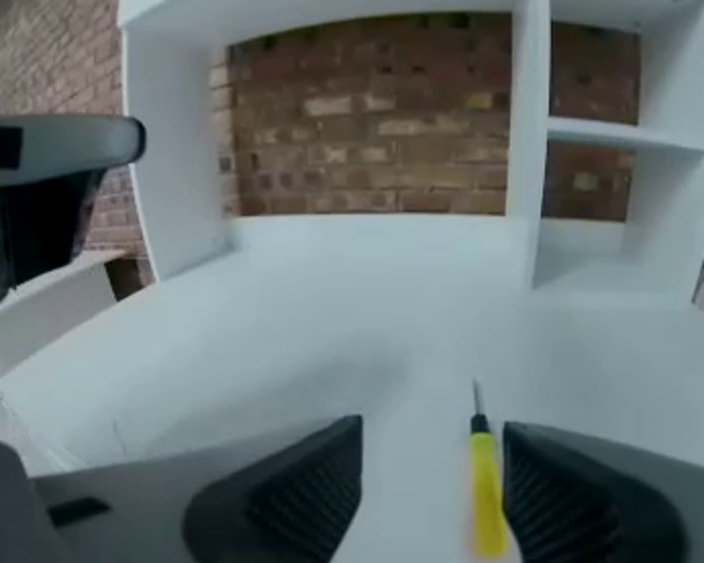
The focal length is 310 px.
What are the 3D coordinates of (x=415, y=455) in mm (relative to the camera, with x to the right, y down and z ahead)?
(41, 130, 210)

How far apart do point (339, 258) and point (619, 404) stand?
0.551 metres

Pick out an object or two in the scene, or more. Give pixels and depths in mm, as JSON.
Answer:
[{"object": "yellow-handled screwdriver", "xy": [486, 494], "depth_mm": 162}]

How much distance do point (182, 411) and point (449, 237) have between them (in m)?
0.541

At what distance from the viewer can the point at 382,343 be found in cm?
35.3

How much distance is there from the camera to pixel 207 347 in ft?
1.321

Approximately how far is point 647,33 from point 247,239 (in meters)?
0.990

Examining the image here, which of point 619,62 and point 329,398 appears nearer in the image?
point 329,398

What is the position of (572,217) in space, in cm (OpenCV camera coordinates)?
(49.5, -15.2, 57.7)

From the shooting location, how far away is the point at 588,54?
43.6 centimetres

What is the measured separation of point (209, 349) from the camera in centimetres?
39.7

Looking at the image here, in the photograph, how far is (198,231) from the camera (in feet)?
2.423

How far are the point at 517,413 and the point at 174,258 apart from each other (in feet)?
2.345

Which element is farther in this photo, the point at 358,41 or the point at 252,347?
the point at 358,41

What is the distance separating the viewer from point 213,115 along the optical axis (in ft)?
2.608

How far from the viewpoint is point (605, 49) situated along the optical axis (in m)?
0.416

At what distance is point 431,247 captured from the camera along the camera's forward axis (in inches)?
25.23

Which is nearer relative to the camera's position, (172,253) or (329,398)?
(329,398)
